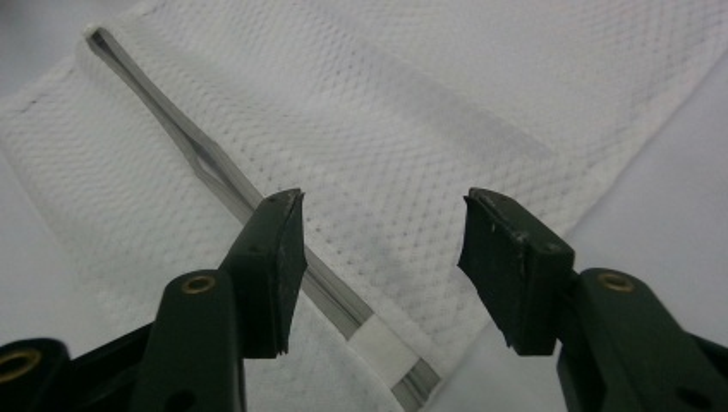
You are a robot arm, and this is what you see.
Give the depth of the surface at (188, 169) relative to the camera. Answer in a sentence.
The surface at (188, 169) lies at roughly 20 cm from the camera.

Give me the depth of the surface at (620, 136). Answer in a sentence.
The surface at (620, 136) has a depth from the camera of 18 cm.

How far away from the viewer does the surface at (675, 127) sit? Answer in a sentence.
Measured from the camera, the surface at (675, 127) is 18 cm away.

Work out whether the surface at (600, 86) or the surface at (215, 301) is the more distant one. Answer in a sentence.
Out of the surface at (600, 86) and the surface at (215, 301), the one further from the camera is the surface at (600, 86).

